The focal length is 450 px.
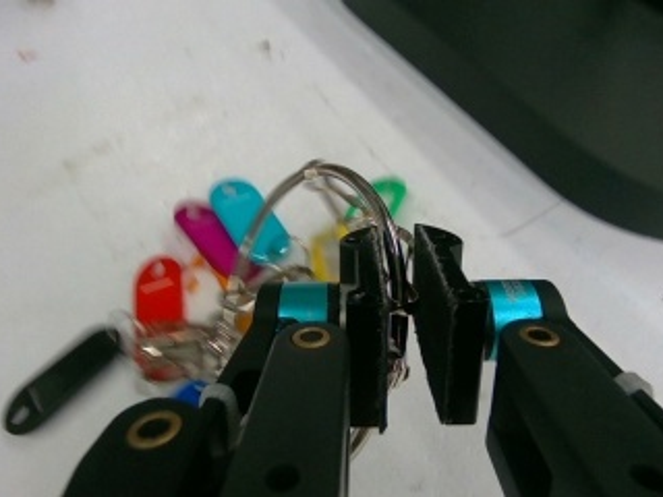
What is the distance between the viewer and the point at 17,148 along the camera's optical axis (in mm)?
229

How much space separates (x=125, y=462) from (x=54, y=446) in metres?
0.145

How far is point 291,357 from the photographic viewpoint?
0.064 m

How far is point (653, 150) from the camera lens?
20.0 centimetres

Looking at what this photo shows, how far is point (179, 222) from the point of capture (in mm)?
194

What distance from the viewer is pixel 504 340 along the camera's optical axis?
0.219ft

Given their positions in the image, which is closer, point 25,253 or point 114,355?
point 114,355

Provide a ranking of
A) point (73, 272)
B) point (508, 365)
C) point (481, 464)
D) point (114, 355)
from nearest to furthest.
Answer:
1. point (508, 365)
2. point (481, 464)
3. point (114, 355)
4. point (73, 272)

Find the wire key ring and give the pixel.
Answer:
(347, 195)

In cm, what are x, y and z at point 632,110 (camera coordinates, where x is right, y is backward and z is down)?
(14.6, -21.0, -6.7)

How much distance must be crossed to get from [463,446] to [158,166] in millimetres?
179

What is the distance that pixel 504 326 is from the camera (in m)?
0.070

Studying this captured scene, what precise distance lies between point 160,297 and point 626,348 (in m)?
0.181

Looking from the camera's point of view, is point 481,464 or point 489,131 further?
point 489,131

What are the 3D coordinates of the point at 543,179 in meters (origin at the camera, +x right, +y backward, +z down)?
(0.095, -0.197, -0.031)

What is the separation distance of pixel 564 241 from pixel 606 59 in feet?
0.371

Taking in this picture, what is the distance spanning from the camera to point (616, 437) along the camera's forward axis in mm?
48

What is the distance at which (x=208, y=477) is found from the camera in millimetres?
54
